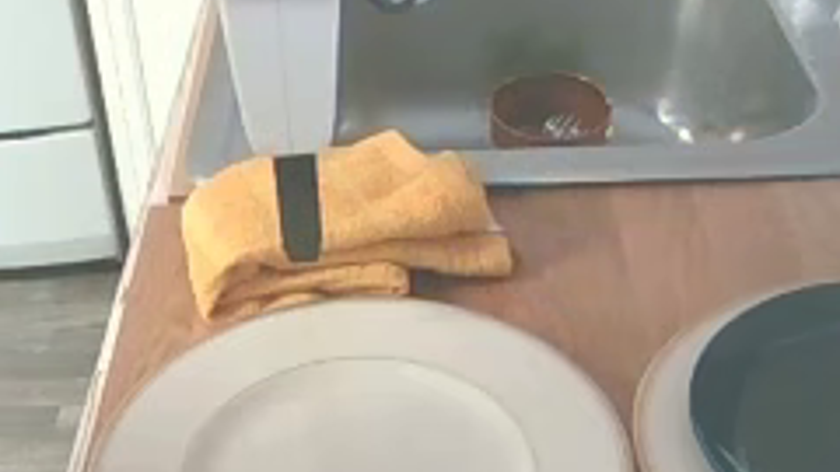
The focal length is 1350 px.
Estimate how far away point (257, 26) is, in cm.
57.3
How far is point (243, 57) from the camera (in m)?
0.577
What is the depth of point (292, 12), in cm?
57.1
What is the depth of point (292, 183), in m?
0.661
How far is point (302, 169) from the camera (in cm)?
65.5
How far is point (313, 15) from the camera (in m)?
0.571
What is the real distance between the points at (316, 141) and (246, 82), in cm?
4.3
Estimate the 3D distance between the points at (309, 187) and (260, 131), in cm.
7.8
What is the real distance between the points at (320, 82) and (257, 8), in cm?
4.1
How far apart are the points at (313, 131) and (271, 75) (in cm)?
3.3
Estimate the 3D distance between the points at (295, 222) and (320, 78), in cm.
12.0
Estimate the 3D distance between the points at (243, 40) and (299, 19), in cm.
2.5
